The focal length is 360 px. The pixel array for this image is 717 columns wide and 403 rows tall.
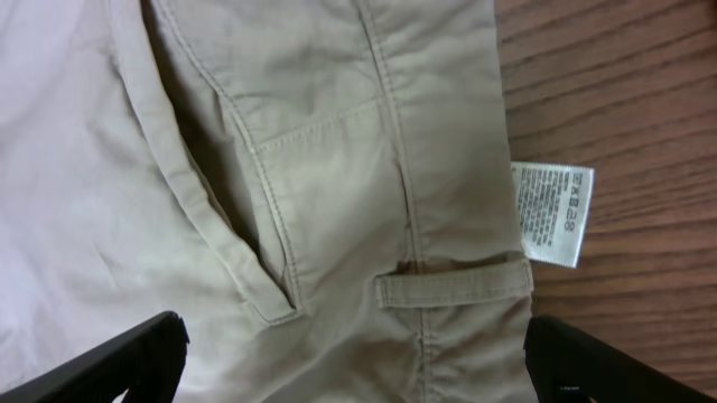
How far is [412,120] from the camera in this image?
16.0cm

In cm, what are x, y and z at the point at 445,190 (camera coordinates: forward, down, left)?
(16.2, -0.4, -4.0)

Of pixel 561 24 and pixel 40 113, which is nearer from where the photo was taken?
pixel 561 24

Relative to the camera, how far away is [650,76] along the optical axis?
0.146 m

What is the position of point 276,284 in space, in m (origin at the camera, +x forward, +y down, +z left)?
(0.177, 0.041, 0.038)

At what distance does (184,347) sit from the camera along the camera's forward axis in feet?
0.313

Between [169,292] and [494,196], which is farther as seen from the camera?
[169,292]

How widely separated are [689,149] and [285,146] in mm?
171

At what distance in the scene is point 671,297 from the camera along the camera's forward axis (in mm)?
157

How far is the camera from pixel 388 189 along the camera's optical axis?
16.5cm

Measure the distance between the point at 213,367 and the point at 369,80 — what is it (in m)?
0.167

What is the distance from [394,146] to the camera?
16.2cm

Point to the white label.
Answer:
[552, 211]

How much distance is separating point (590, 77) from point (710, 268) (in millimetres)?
95

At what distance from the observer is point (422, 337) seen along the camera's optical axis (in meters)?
0.169

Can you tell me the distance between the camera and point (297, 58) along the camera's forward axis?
0.166 meters

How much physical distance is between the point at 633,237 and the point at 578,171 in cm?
3.8

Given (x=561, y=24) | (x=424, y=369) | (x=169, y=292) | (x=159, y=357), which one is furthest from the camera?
(x=169, y=292)
